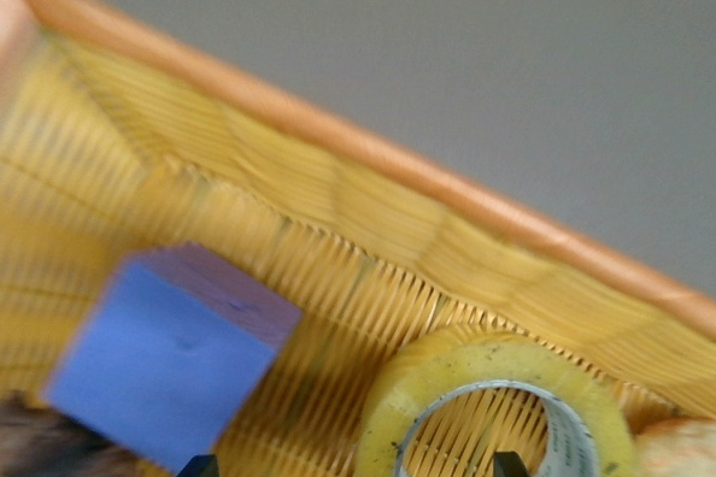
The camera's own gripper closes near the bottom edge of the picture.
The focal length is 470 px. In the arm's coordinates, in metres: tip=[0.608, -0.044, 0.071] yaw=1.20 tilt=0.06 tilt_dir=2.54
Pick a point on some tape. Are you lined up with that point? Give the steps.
Tape: pixel (386, 422)
Where the gripper would land: (359, 444)
Gap right in the picture: about 0.010 m
Gap up in the picture: about 0.009 m
Picture right, in the arm's axes = (cos(yaw), sin(yaw)) = (cos(1.20), sin(1.20)) = (0.362, 0.932)
Picture up, in the arm's axes = (-sin(yaw), cos(yaw)) = (-0.932, 0.362)
Move = gap right * picture right + gap up * picture up = 0.010 * (0.362, 0.932) + 0.009 * (-0.932, 0.362) = (-0.005, 0.013) m
Goal = tip + move = (0.608, -0.044) + (-0.005, 0.013) = (0.603, -0.031) m
Distance to move = sqrt((-0.005)^2 + 0.013^2) = 0.014 m
Lined up (within 0.02 m)? 0.014 < 0.02, so yes
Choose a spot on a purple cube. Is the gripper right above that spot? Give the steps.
Purple cube: pixel (169, 349)
Where the gripper would land: (359, 444)
Gap right in the picture: about -0.066 m
Gap up in the picture: about 0.040 m
Picture right, in the arm's axes = (cos(yaw), sin(yaw)) = (cos(1.20), sin(1.20)) = (0.362, 0.932)
Picture up, in the arm's axes = (-sin(yaw), cos(yaw)) = (-0.932, 0.362)
Move = gap right * picture right + gap up * picture up = -0.066 * (0.362, 0.932) + 0.040 * (-0.932, 0.362) = (-0.061, -0.047) m
Goal = tip + move = (0.608, -0.044) + (-0.061, -0.047) = (0.547, -0.091) m
Distance to move = sqrt((-0.061)^2 + (-0.047)^2) = 0.077 m
Lined up (within 0.02 m)? 0.077 >= 0.02, so no
